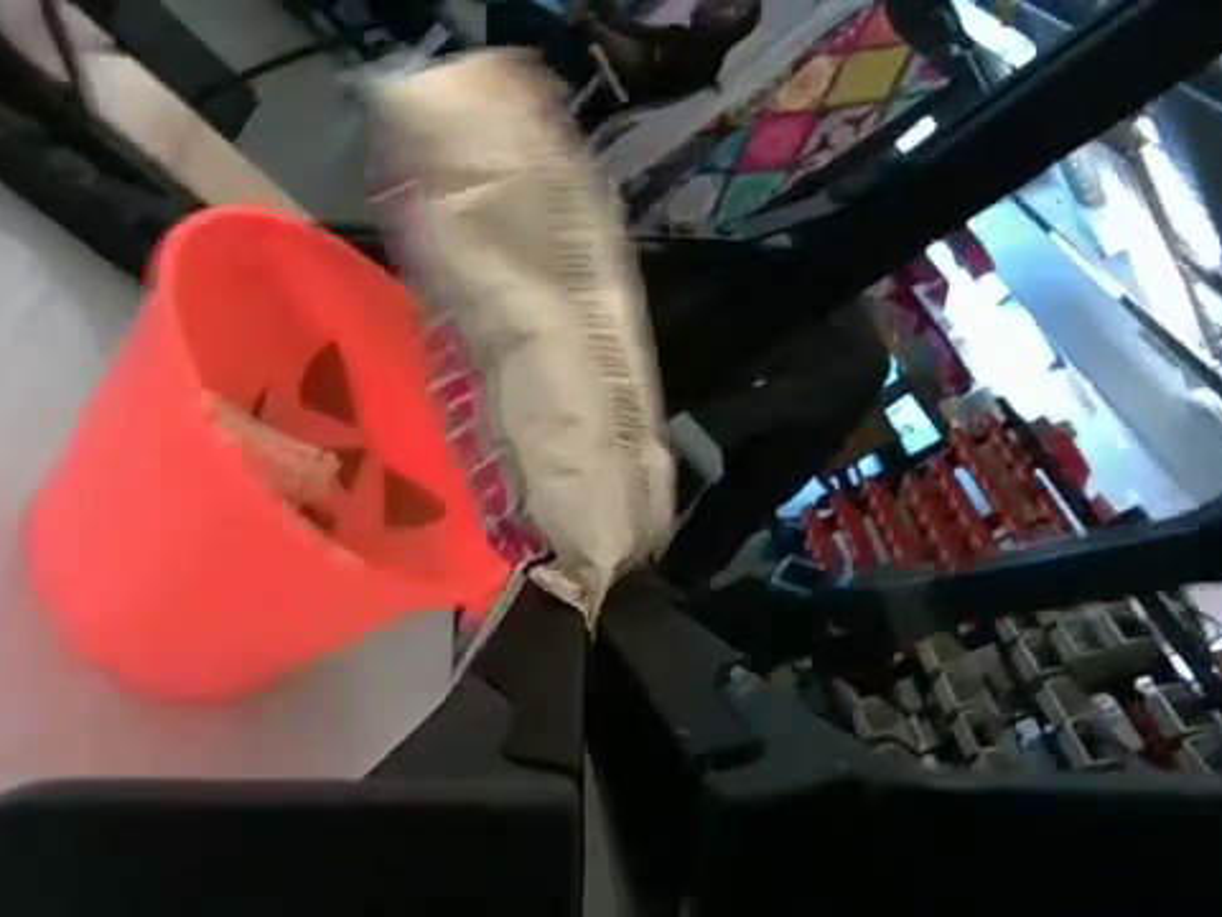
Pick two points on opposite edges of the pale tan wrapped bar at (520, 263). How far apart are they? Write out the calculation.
True span ≈ 7.2 cm
Endpoints: (430, 59), (650, 554)
Span in the image = √((650 - 430)² + (554 - 59)²) = 542 px
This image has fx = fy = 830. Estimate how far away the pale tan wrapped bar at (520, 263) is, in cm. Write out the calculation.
Depth = focal length · true span / span in the image = 830 · 7.2 / 542 = 11.0 cm
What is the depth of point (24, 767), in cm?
24.1
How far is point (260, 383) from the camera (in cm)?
33.4
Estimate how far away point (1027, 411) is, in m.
3.447
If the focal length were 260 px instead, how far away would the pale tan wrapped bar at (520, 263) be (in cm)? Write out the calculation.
Depth = focal length · true span / span in the image = 260 · 7.2 / 542 = 3.5 cm
